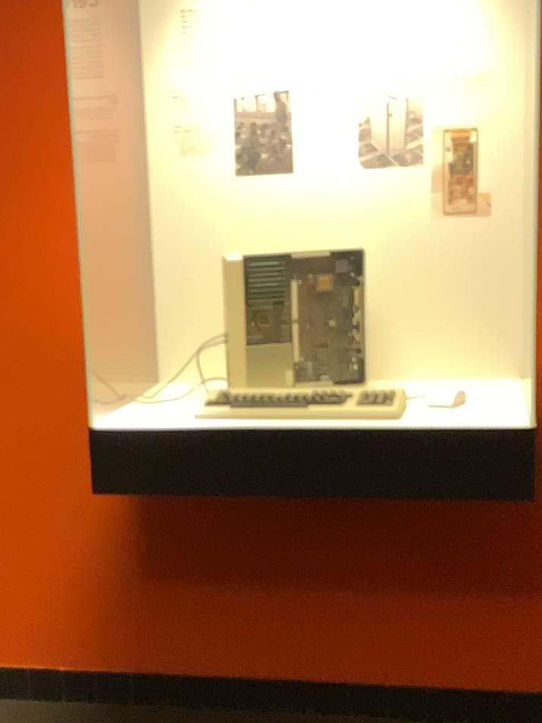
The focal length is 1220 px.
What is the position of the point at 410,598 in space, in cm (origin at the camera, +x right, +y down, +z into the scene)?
(36, 61, 316)

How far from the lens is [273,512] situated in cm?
316

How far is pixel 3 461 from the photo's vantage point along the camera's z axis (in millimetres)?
3276

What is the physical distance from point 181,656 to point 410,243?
4.73ft

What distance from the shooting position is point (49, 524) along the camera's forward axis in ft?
10.8

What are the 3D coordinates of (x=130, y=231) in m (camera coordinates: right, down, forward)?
(-0.36, -0.33, 3.12)

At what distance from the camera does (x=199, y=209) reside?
10.1 feet

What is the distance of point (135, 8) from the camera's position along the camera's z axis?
3.03 metres

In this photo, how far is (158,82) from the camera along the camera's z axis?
3049 mm

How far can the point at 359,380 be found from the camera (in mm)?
2554

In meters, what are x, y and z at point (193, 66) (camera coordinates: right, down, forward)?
(-0.19, -0.72, 3.02)

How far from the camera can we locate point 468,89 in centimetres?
238

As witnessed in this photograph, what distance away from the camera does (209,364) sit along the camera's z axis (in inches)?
120
